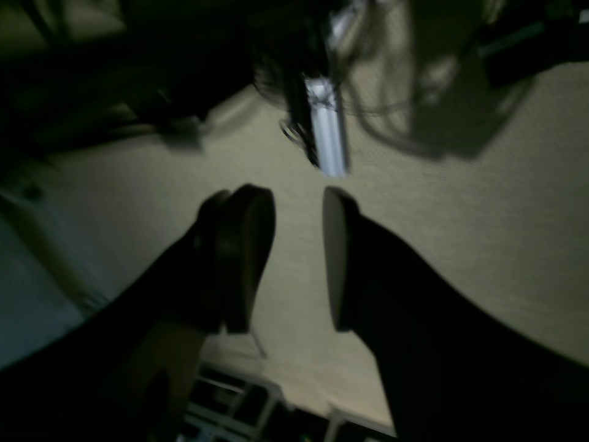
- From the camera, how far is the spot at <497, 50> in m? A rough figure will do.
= 0.14
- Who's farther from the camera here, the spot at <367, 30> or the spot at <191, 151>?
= spot at <191, 151>
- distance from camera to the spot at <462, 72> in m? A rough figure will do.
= 0.16
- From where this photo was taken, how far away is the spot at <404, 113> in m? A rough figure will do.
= 0.18
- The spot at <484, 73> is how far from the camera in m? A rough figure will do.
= 0.16
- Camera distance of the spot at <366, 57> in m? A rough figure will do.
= 0.17
